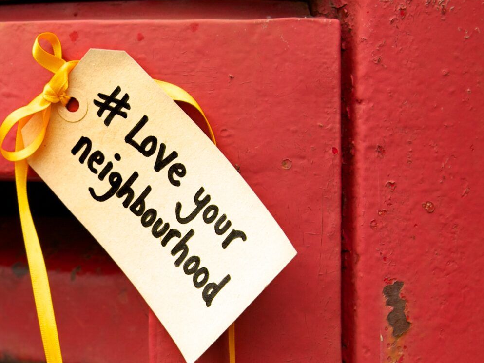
Query: What distance is the paper gift tag at <159, 199> from the camera at?
Result: around 656 millimeters
Query: What distance separates pixel <414, 43> from the camera?
Result: around 645 millimeters
Query: I need the actual distance from pixel <352, 88> to the paper gift tag at <159, 199>, not the on-screen one.
Result: around 86 millimeters
Query: Could you estimate how far pixel <380, 318> is from the camera?
Result: around 643 millimeters
